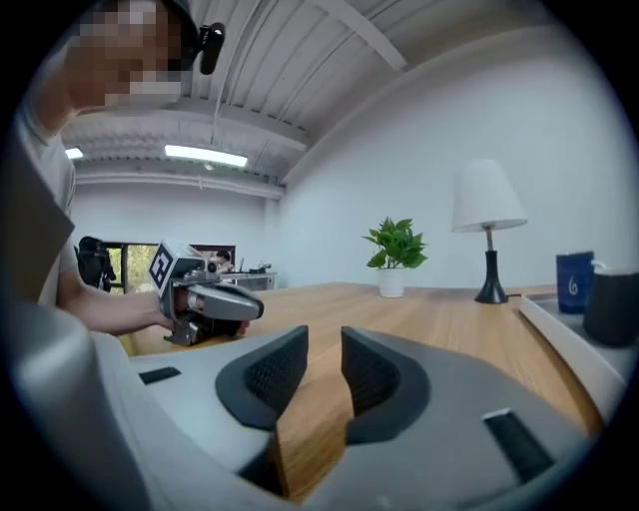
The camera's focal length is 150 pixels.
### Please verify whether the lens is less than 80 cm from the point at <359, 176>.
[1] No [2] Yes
1

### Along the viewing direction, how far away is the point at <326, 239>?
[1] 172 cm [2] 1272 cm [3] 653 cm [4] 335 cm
1

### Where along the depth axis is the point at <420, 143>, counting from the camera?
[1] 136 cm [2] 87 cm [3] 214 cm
2

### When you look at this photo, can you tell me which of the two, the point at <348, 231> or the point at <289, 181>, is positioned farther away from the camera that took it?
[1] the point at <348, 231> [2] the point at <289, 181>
2

